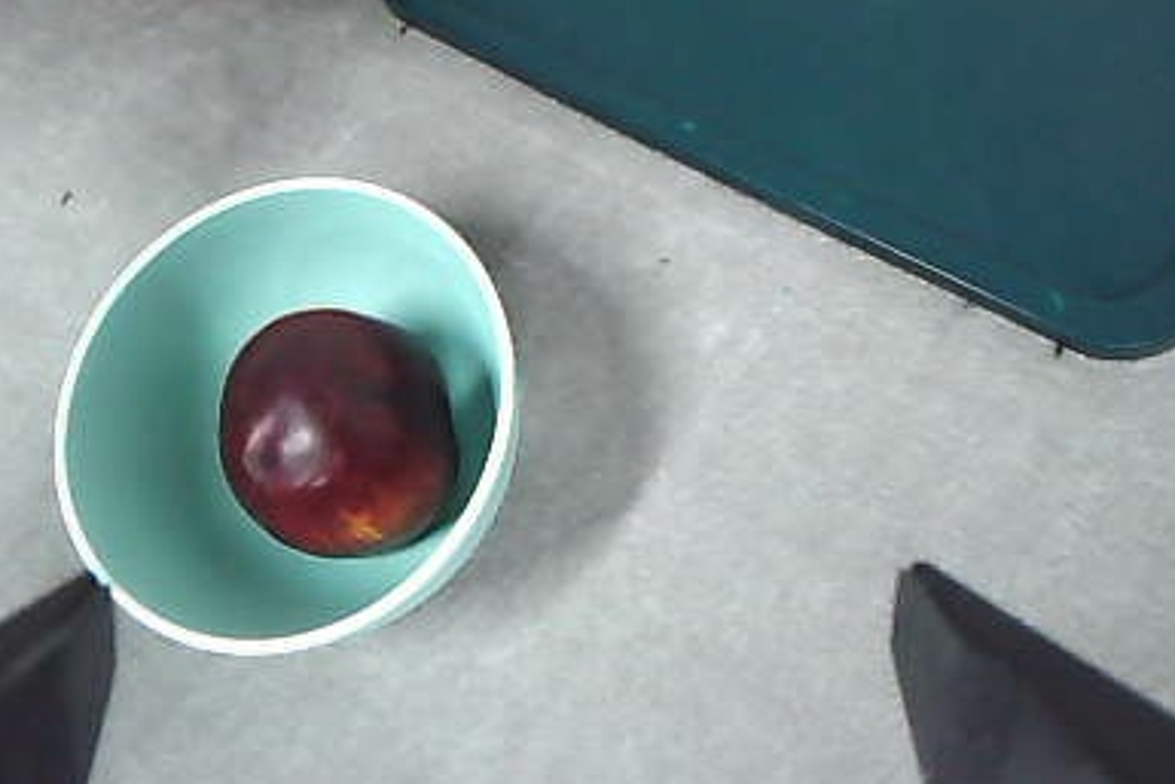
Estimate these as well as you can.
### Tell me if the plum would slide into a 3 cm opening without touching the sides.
no

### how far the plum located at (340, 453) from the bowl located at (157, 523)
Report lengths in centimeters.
about 6.3 cm

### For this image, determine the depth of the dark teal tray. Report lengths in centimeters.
about 37.7 cm

